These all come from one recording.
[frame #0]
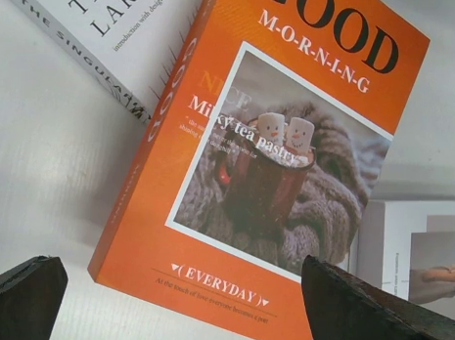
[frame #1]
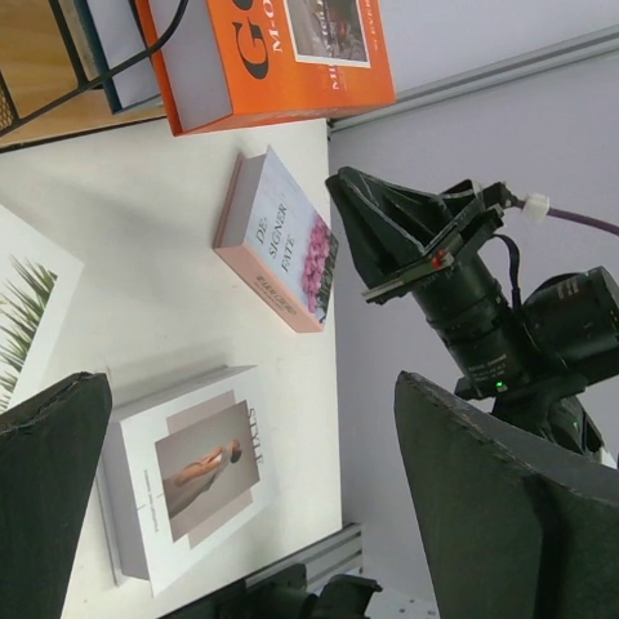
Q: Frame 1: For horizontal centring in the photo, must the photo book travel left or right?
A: Right
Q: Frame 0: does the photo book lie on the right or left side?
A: Right
